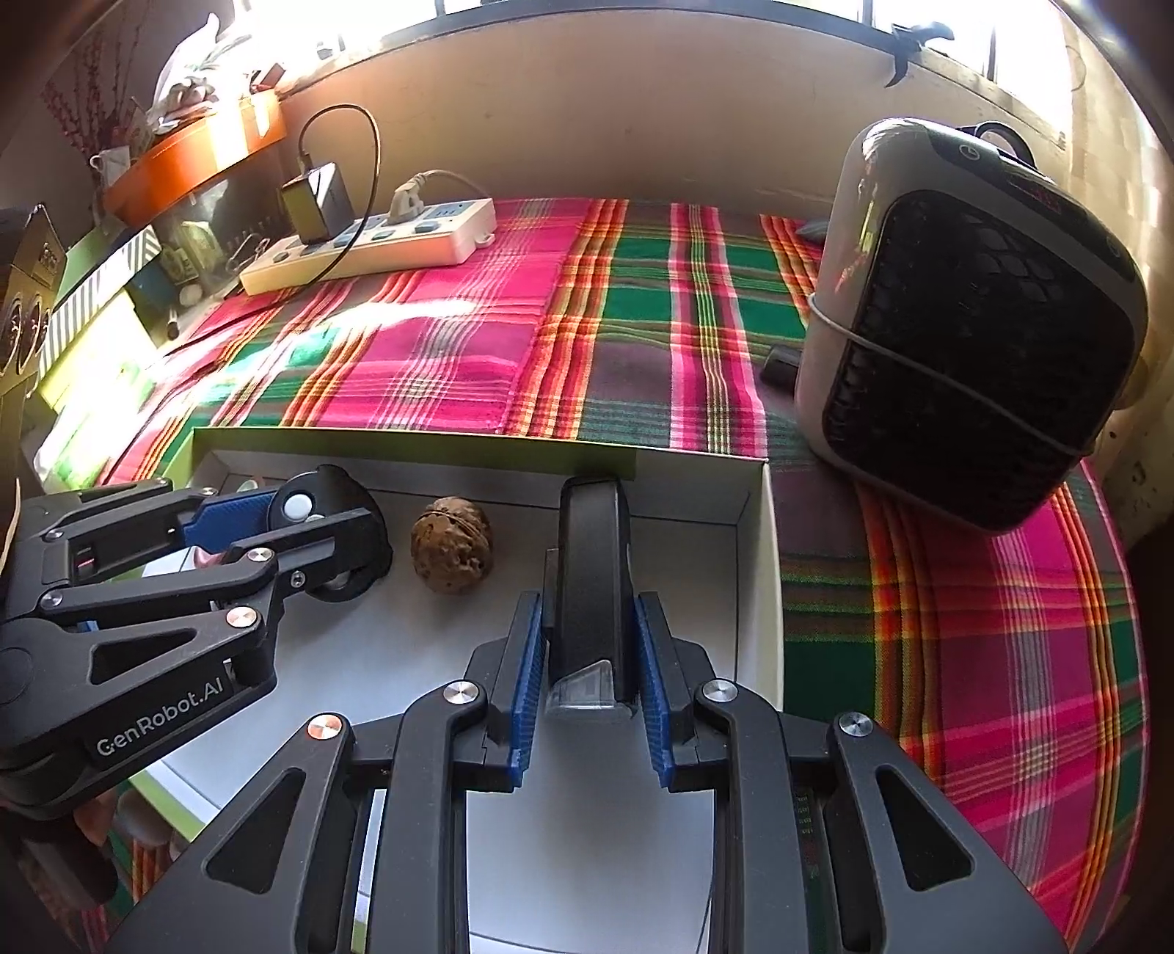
Locate the brown walnut with one point. Return JSON.
=> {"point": [450, 541]}
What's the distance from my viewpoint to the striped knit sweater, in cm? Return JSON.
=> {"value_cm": null}
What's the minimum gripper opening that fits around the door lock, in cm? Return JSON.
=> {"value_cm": null}
Where in the image do you see a white power strip, and how far from the camera (in cm)? Return JSON.
=> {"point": [375, 246], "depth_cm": 26.8}
